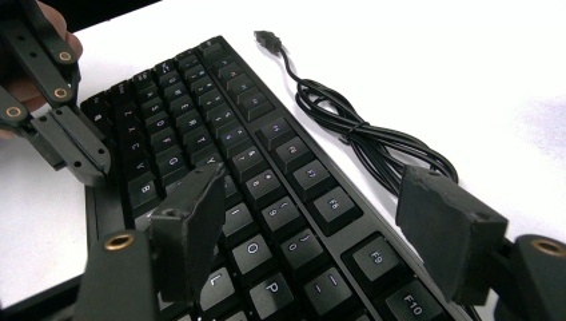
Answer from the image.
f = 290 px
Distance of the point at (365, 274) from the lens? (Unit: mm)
106 mm.

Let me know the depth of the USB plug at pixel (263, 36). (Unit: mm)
253 mm.

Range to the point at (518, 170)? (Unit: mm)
143 mm.

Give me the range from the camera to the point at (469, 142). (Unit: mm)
159 mm.

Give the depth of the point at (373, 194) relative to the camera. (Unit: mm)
151 mm.

